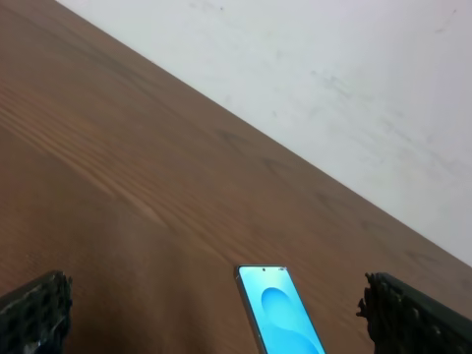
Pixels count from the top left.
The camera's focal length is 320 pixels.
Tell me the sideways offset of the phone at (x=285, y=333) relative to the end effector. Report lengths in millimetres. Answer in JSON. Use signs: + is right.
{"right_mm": 63}
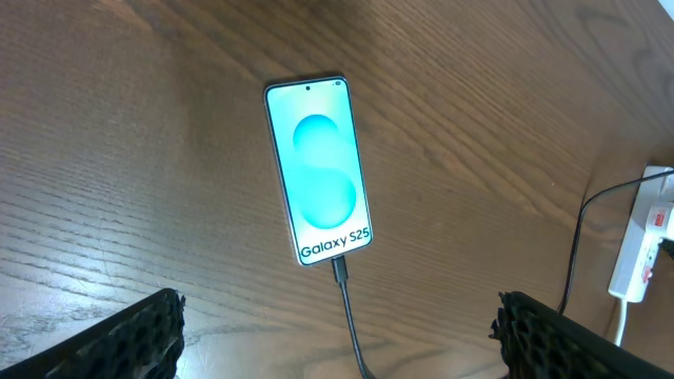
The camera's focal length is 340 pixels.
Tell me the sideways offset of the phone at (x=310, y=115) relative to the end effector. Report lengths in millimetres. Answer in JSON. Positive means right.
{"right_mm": -23}
